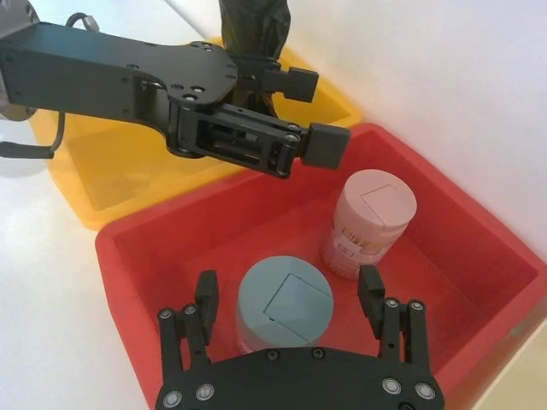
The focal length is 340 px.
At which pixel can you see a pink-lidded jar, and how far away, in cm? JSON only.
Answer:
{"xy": [372, 209], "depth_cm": 21.7}

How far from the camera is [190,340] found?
134 millimetres

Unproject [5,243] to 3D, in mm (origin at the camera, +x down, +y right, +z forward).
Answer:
(31, -212, 262)

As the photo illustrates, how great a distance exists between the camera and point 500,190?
0.246 metres

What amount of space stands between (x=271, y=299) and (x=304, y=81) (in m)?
0.128

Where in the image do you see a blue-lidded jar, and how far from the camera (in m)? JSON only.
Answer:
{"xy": [284, 298], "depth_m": 0.170}

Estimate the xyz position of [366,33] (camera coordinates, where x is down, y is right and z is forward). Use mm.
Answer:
(-146, 78, 285)

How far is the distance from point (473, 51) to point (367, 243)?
0.148m

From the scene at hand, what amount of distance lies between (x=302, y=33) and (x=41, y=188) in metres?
0.289

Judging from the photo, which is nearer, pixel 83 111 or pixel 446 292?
pixel 83 111

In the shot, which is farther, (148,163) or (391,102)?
(148,163)

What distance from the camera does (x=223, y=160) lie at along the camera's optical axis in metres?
0.142

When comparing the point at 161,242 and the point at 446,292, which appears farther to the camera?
the point at 446,292

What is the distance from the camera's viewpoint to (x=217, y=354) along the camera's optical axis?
226mm

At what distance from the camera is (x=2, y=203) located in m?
0.281

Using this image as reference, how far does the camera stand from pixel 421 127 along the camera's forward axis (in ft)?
0.911

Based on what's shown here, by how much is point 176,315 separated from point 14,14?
0.485ft

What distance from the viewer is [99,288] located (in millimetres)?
247

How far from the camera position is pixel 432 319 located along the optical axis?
0.254m
